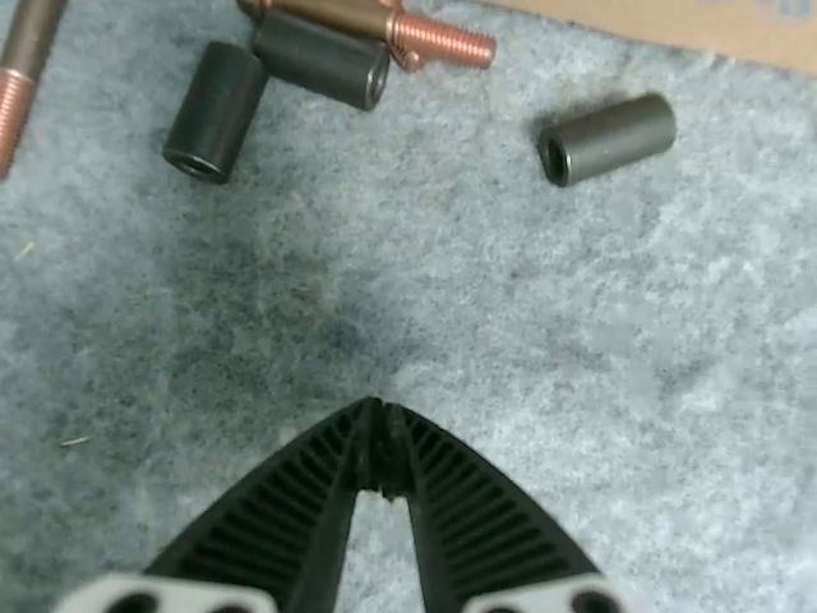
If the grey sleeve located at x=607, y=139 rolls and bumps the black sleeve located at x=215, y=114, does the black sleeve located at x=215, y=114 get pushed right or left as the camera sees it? Left
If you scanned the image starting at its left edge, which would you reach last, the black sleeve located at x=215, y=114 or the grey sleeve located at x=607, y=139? The grey sleeve
